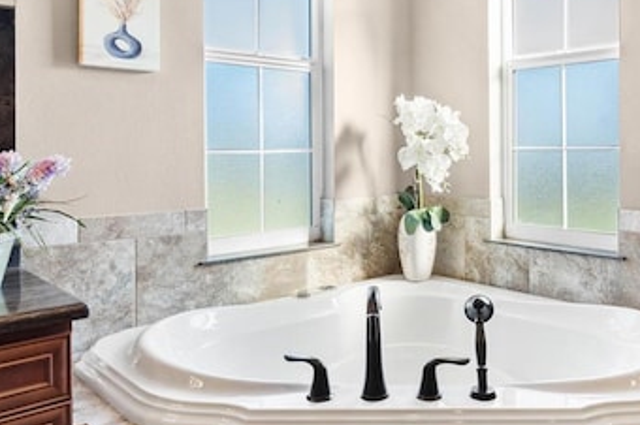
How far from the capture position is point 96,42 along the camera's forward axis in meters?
2.25

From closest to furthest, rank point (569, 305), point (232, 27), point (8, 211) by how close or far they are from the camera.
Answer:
point (8, 211) → point (569, 305) → point (232, 27)

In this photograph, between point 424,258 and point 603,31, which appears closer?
point 603,31

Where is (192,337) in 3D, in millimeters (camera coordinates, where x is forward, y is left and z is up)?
(2292, 430, -432)

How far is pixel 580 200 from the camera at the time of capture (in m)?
2.62

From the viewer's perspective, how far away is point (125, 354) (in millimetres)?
2072

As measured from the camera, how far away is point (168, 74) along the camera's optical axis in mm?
2444

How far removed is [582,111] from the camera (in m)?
2.56

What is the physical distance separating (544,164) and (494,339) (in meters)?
0.86

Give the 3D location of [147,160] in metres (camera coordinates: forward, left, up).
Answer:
(2.42, 0.63, 0.20)

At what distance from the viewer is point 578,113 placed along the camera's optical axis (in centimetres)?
258

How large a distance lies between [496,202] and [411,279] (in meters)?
0.55

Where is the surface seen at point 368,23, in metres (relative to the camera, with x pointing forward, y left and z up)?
(3.01, -0.24, 0.95)

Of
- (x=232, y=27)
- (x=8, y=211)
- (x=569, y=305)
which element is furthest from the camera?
(x=232, y=27)

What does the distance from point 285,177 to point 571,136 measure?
1.34 m

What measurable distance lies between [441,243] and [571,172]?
77cm

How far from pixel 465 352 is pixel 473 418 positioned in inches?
45.8

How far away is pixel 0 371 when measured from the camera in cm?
161

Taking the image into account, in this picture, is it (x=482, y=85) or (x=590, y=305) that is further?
(x=482, y=85)

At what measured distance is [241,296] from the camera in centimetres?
268

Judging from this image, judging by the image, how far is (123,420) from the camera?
69.5 inches

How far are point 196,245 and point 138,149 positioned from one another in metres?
0.44

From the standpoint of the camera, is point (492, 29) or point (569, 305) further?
point (492, 29)
